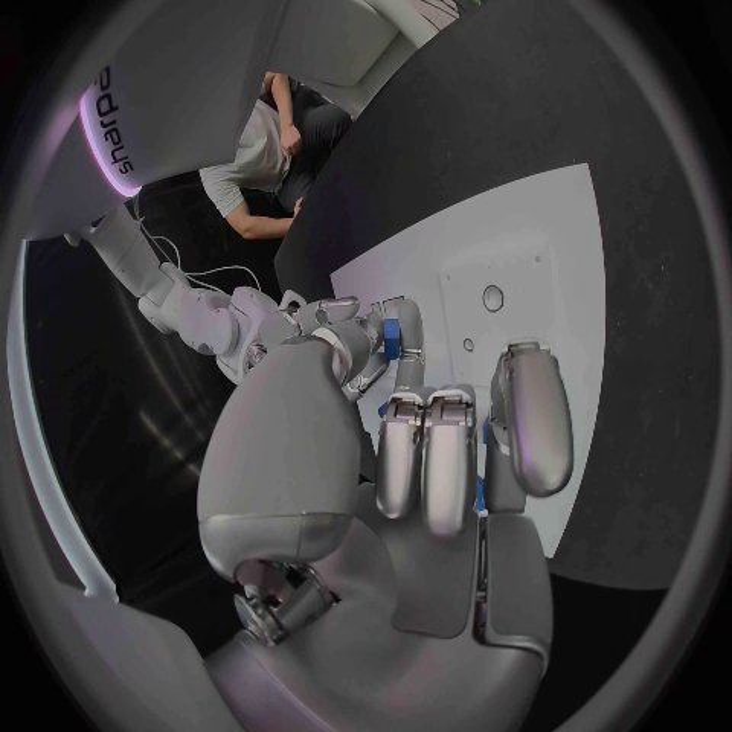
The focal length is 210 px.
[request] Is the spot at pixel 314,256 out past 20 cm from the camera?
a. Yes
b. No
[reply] a
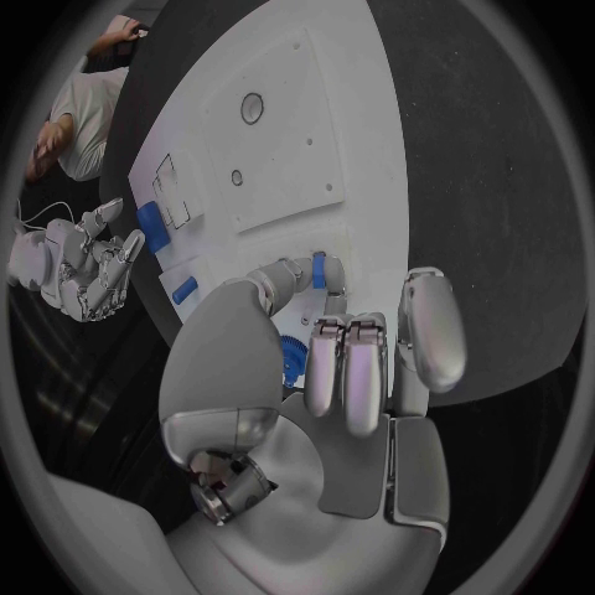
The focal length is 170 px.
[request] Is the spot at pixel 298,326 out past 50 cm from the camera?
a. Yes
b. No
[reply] b
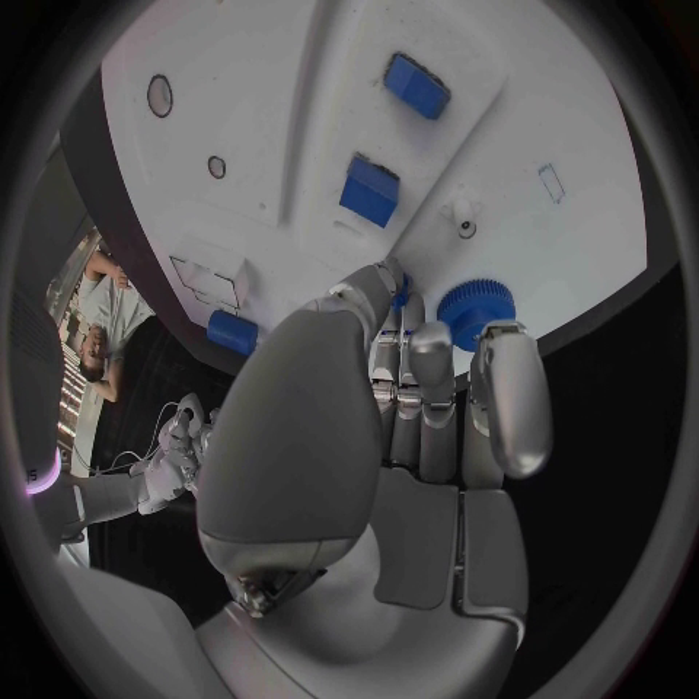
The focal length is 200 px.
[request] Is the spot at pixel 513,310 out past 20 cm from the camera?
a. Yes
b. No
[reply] b
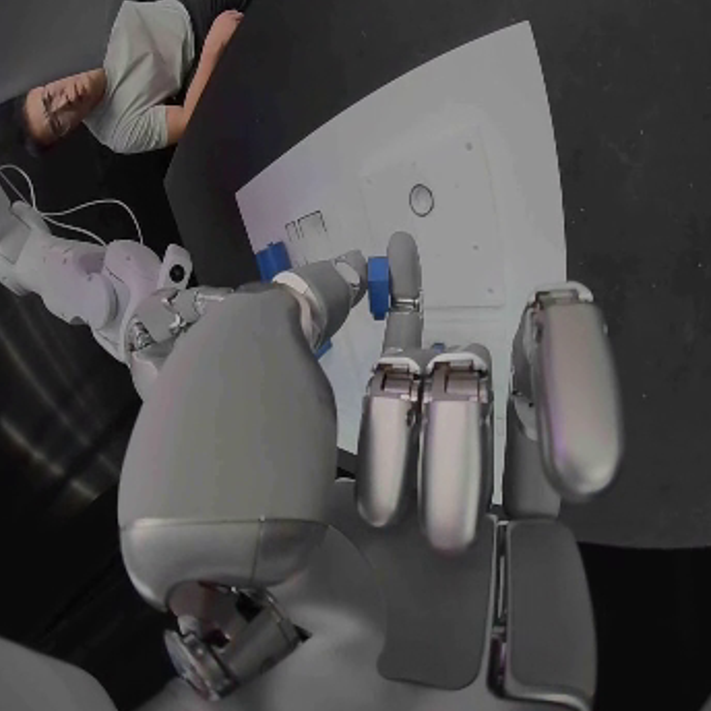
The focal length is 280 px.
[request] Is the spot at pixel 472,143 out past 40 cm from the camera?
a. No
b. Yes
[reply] a
